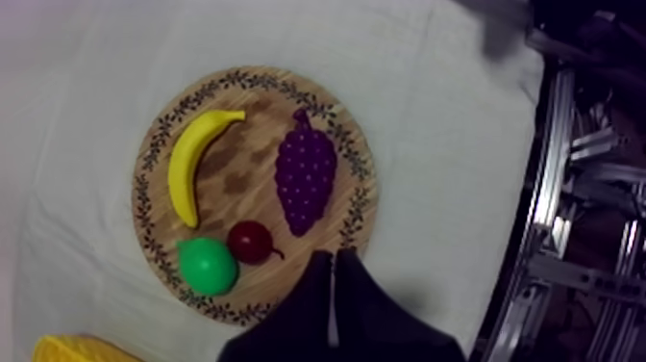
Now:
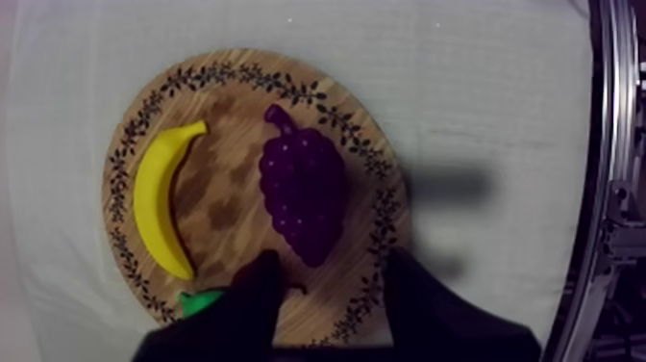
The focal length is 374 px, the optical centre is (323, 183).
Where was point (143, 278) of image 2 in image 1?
[151, 221]
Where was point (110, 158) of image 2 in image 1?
[159, 119]
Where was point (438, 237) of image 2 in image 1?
[393, 235]
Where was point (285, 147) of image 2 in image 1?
[301, 137]
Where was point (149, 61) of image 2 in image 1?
[214, 59]
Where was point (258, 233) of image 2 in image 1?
[258, 204]
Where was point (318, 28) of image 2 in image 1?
[343, 70]
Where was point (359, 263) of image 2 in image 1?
[329, 241]
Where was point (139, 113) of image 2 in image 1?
[196, 93]
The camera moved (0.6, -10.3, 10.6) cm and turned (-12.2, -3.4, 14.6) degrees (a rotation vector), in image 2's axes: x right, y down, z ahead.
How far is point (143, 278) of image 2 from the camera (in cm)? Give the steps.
Same point in image 1: (151, 221)
Lens distortion: too large to triangulate
Depth ≈ 37.6 cm
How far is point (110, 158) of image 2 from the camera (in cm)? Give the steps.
Same point in image 1: (159, 119)
Lens distortion: too large to triangulate
Depth ≈ 35.6 cm
